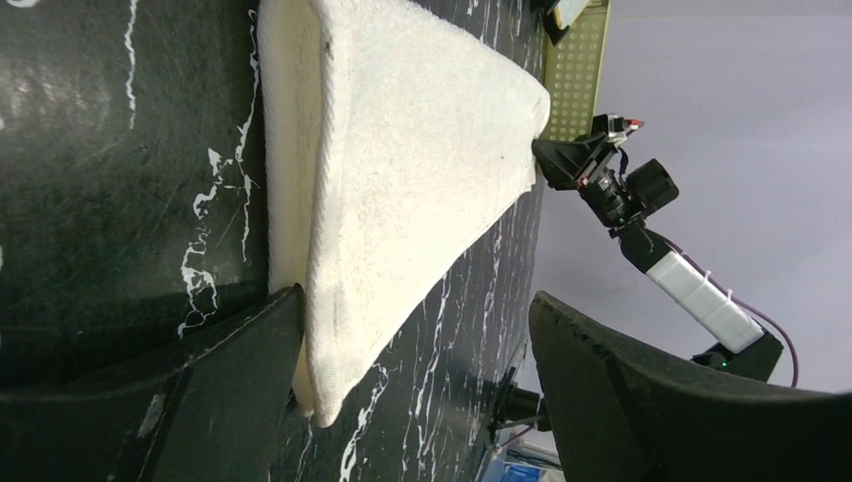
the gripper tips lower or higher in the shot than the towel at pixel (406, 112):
lower
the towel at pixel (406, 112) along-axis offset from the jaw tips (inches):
4.1
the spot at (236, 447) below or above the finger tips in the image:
below
